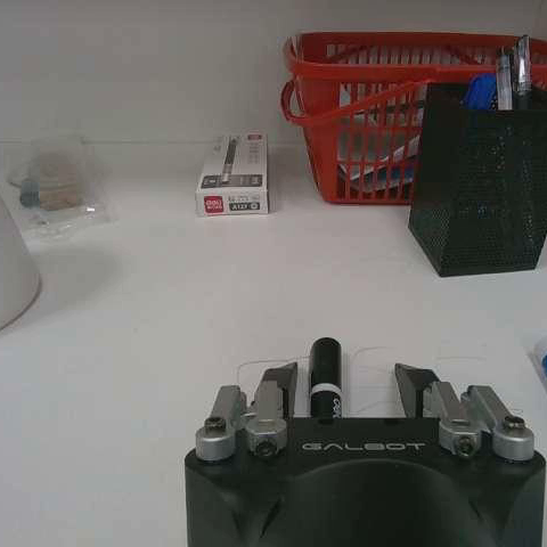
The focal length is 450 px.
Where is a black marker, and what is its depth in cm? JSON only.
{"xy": [324, 376], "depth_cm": 20.9}
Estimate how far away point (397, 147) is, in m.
0.347
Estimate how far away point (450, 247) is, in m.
0.289
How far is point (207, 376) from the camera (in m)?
0.228
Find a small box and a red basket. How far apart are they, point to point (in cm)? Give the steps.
Small box: pixel (234, 177), depth ≈ 37.7 cm
Red basket: pixel (424, 103), depth ≈ 29.3 cm
Gap across the image ≈ 14.6 cm
Depth gap = 37.7 − 29.3 = 8.4 cm
Total distance = √(gap across the image² + depth gap²) = √(14.6² + 8.4²) = 16.8 cm
